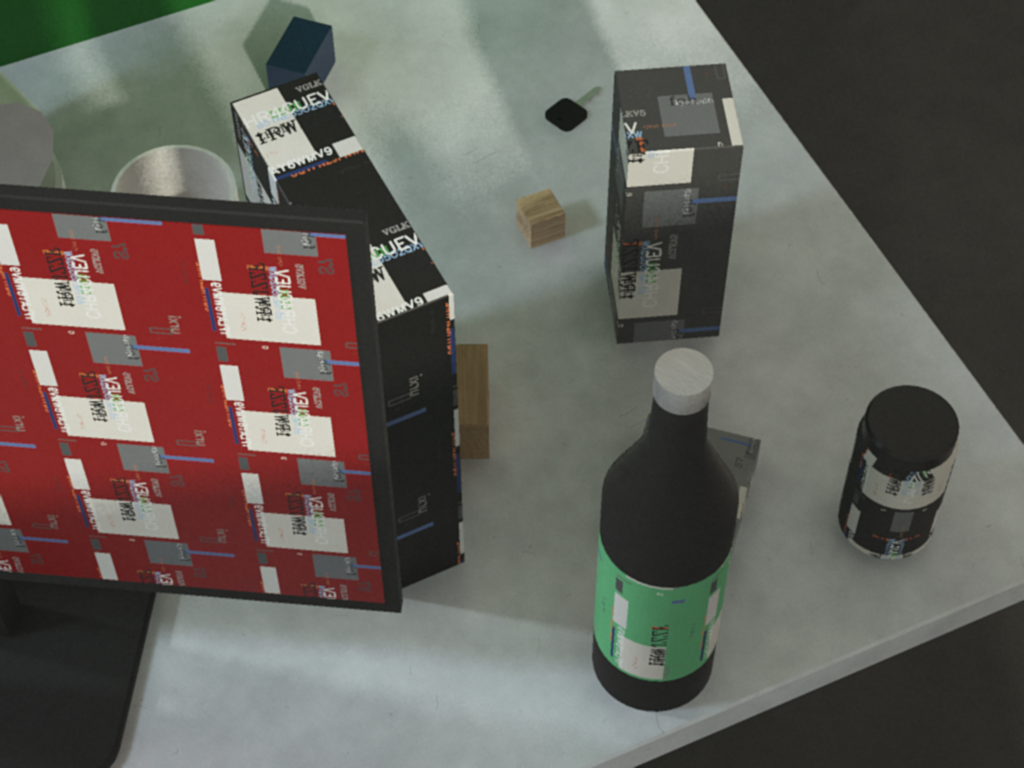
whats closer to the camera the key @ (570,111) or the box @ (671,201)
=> The box
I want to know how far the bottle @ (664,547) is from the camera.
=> 109 cm
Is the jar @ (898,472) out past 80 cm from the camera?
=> Yes
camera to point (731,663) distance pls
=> 127 cm
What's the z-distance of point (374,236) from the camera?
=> 111 cm
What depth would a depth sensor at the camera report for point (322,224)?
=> 90 cm
